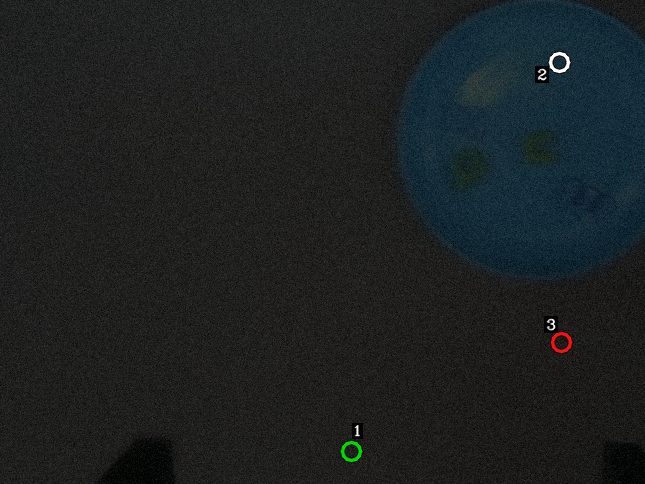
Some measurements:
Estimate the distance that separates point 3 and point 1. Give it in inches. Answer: 7.8
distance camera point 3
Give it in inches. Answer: 21.7
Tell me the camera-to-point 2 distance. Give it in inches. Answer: 19.8
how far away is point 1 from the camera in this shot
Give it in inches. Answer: 24.2
